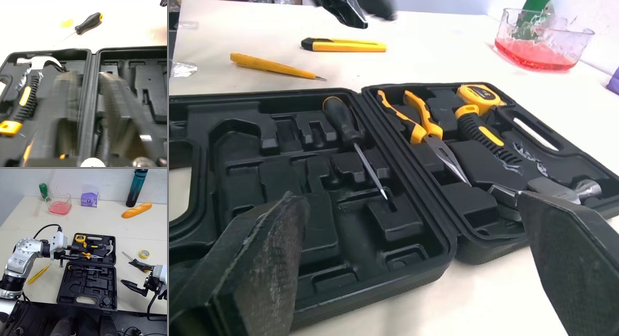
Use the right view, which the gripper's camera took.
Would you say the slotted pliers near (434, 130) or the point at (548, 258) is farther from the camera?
slotted pliers near (434, 130)
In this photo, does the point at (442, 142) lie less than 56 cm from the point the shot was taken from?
yes
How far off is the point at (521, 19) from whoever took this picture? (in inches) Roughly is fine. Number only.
25
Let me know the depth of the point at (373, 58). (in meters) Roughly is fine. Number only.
0.50
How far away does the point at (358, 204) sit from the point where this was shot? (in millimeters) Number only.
224
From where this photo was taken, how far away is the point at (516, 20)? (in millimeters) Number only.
614
